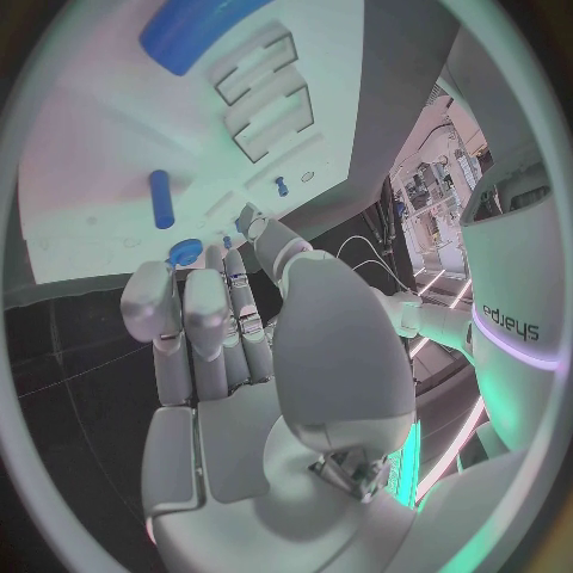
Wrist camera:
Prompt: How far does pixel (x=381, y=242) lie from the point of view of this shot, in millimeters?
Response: 655 mm

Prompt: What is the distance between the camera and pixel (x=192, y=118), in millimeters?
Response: 84 mm

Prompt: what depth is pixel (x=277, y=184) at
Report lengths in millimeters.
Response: 200 mm

